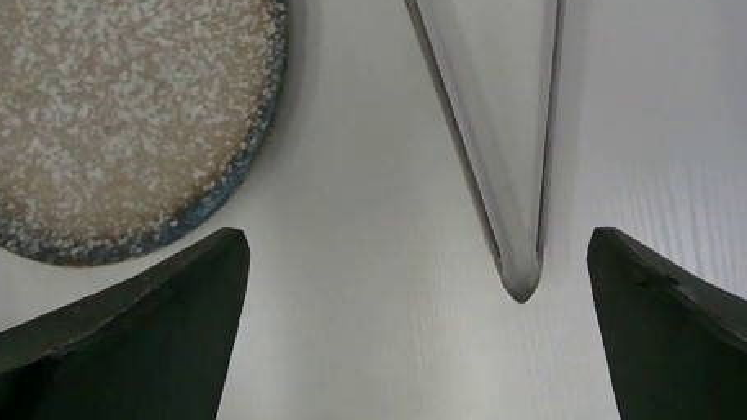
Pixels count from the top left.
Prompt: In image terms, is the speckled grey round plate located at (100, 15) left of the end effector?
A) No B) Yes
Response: B) Yes

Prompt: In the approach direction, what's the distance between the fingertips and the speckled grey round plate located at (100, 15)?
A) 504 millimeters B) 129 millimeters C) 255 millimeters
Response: C) 255 millimeters

